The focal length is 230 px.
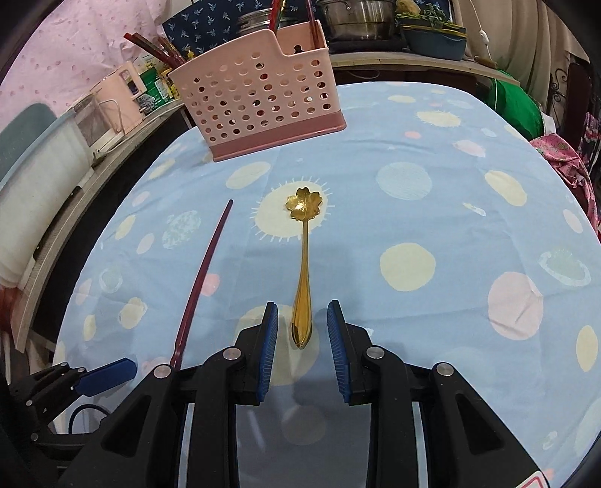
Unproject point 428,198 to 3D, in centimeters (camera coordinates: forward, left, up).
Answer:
(15.8, -9.9, 3.6)

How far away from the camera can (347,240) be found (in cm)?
15.6

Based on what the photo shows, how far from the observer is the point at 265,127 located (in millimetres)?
256

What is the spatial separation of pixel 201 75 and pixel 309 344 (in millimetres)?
284

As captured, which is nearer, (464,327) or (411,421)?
(411,421)

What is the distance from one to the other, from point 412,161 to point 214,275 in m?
0.198

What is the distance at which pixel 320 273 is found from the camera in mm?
147

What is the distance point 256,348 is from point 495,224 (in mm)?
177

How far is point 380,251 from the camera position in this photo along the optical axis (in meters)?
0.144

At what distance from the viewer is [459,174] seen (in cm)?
16.5

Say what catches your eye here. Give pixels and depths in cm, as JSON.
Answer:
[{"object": "basket", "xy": [259, 101], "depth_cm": 22.8}, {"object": "gold spoon", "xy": [303, 263], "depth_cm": 15.5}]

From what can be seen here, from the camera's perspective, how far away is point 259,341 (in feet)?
0.288

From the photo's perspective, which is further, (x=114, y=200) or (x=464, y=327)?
(x=114, y=200)

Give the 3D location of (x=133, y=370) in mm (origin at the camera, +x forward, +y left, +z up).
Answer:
(128, 133, -98)

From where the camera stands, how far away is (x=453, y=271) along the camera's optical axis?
4.74 inches

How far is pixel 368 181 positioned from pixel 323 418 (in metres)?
0.176

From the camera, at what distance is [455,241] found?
0.131m

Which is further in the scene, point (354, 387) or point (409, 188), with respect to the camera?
point (409, 188)
